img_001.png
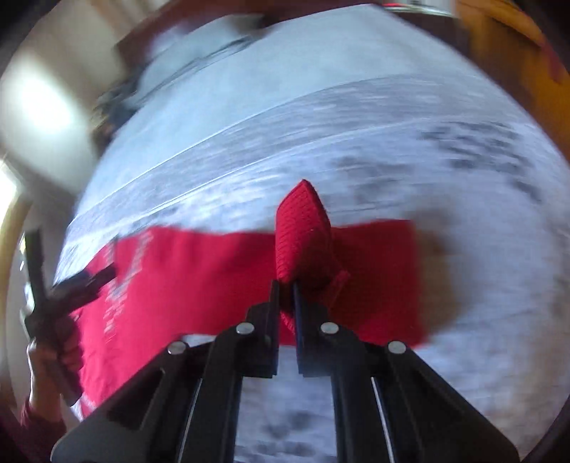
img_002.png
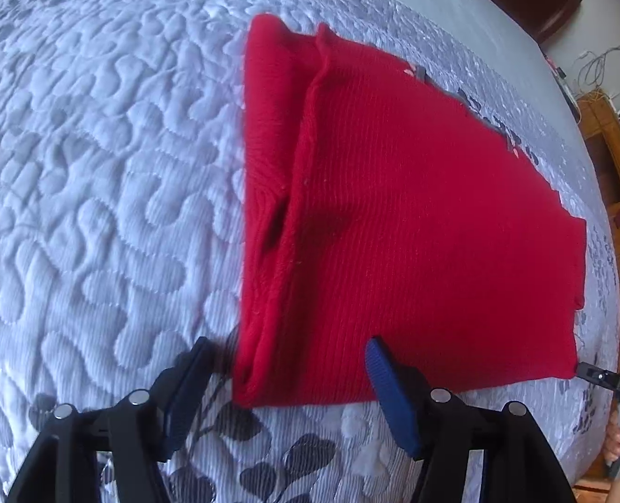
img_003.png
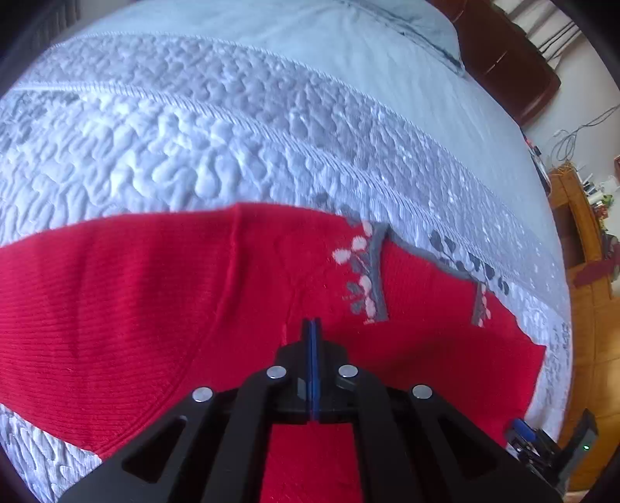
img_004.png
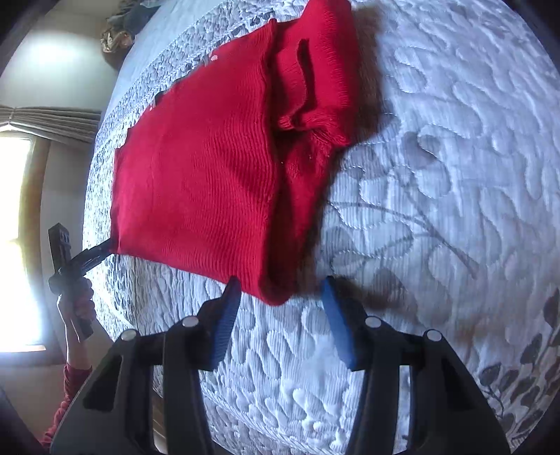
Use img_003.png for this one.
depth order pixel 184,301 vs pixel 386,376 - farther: Pixel 386,376.
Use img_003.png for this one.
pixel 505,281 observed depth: 10.5 inches.
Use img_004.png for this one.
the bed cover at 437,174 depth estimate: 3.4 inches.
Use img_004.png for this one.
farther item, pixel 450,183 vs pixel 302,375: Pixel 302,375.
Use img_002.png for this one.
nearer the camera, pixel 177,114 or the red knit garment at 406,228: Pixel 177,114.
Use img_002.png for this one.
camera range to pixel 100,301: 3.7 inches.
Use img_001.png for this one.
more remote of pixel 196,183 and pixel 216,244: Pixel 196,183.
